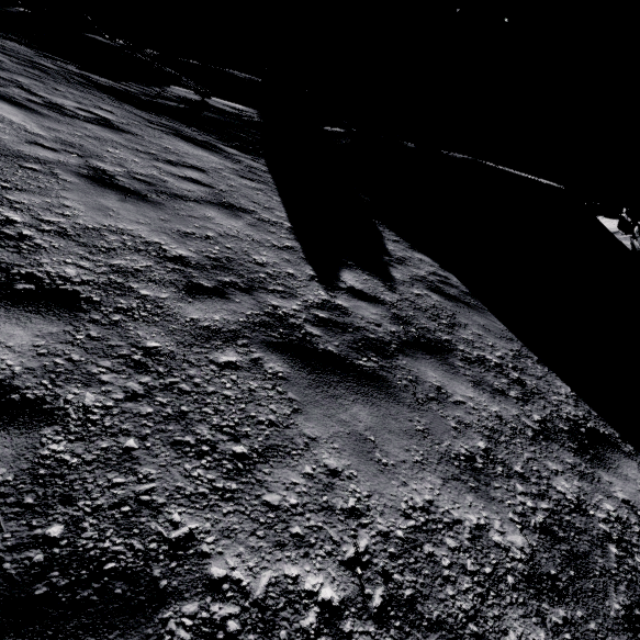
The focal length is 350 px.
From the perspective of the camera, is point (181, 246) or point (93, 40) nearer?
point (181, 246)

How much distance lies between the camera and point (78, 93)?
9.99 m

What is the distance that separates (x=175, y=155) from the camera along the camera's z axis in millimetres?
7864

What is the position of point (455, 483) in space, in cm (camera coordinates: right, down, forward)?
(103, 124, 268)

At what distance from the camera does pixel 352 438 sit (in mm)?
2659

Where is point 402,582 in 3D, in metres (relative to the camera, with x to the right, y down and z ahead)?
(0.45, 1.43, 1.91)

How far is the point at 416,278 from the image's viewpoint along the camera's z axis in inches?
267

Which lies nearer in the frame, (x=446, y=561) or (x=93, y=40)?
(x=446, y=561)

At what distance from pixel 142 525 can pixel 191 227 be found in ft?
13.2

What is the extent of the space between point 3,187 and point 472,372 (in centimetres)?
580

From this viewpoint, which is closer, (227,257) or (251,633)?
(251,633)

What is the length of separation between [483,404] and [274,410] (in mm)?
2464

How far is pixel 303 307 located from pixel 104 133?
21.4 ft

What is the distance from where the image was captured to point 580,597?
2.26 meters

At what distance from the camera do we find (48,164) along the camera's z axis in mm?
4807

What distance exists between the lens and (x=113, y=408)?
6.90ft

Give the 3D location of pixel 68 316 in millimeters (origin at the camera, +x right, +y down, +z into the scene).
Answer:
(-1867, -23, 2578)

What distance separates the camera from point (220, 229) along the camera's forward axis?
5.17 m

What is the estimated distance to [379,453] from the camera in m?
2.63

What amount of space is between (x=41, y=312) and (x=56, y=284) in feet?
1.30

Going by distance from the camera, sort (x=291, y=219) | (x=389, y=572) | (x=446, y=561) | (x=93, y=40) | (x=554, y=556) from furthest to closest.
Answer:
1. (x=93, y=40)
2. (x=291, y=219)
3. (x=554, y=556)
4. (x=446, y=561)
5. (x=389, y=572)

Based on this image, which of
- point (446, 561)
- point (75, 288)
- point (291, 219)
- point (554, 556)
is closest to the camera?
point (446, 561)

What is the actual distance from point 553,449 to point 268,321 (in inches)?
126
